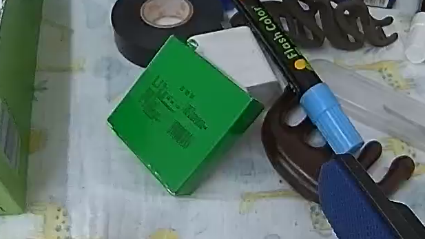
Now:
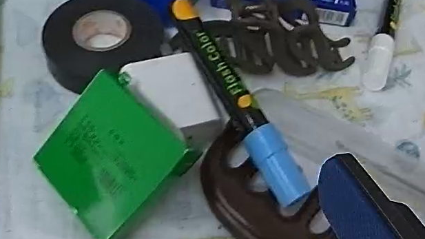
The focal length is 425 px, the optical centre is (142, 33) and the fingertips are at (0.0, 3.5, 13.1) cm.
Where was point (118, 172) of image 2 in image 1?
[188, 123]
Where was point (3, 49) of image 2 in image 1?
[73, 32]
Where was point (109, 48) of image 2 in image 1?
[175, 25]
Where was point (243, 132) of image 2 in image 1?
[300, 92]
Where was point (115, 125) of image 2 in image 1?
[186, 82]
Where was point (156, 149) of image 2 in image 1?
[223, 103]
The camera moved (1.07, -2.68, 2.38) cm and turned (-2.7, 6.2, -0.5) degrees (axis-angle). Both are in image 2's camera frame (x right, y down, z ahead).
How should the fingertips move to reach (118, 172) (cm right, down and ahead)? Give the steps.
Same point in image 1: (188, 123)
Lens distortion: small
Corrected for the turn = (188, 123) rotated by (2.7, -6.2, 0.5) degrees = (141, 102)
Disparity in y = 102 - 172 = -70 px
Pixels from centre = 102 - 33 = 69 px
Depth = (focal length * move down - pixels from centre * move ahead) / disparity = (425 * (-2.68) - 69 * 2.38) / (-70) = (-1139 - 164.22) / (-70) = -1303.22 / (-70) = 18.6 cm
Right of the camera: about -1.1 cm
Down from the camera: about 6.3 cm
From the fingertips = (right, down, depth) - fingertips = (-1.1, 6.3, 18.6) - (0.0, 3.5, 13.1) = (-1.1, 2.8, 5.5) cm
Between the fingers? no
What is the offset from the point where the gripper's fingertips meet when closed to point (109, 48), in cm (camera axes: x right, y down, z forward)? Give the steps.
Same point in image 1: (175, 25)
Lens distortion: small
Corrected for the turn = (175, 25) rotated by (2.7, -6.2, 0.5) degrees = (129, 5)
Disparity in y = 5 - 48 = -43 px
Pixels from centre = 5 - 33 = -28 px
Depth = (focal length * move down - pixels from centre * move ahead) / disparity = (425 * (-2.68) - (-28) * 2.38) / (-43) = (-1139 - (-66.64)) / (-43) = -1072.36 / (-43) = 24.9 cm
Right of the camera = (x - centre x) * depth / focal length = (109 - 142) * 24.9 / 425 = -1.9 cm
Down from the camera = (y - centre y) * depth / focal length = (48 - 33) * 24.9 / 425 = 0.9 cm
From the fingertips = (right, down, depth) - fingertips = (-1.9, 0.9, 24.9) - (0.0, 3.5, 13.1) = (-1.9, -2.6, 11.8) cm
Between the fingers? no
